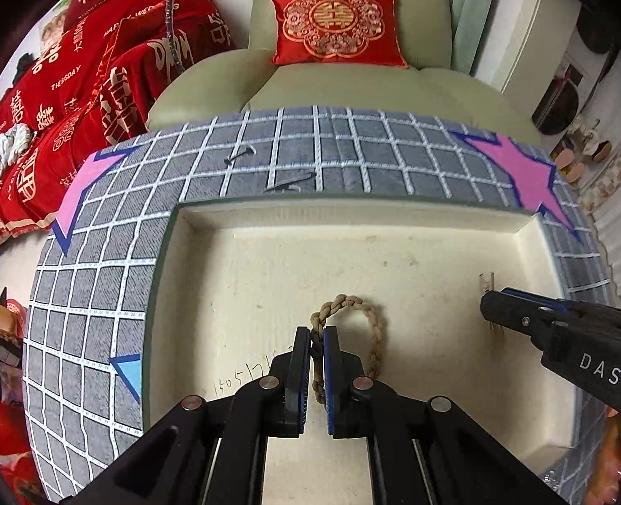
* **which farther the clip near 485,283 vs the surface at 321,429:** the clip near 485,283
* **dist the clip near 485,283 to the shallow cream tray near 396,243:** 3.1 inches
* **the surface at 104,275 or the surface at 427,125 in front:** the surface at 104,275
* **the shallow cream tray near 396,243 depth from viewpoint:** 6.6 inches
* **range to the surface at 257,83:** 19.5 inches
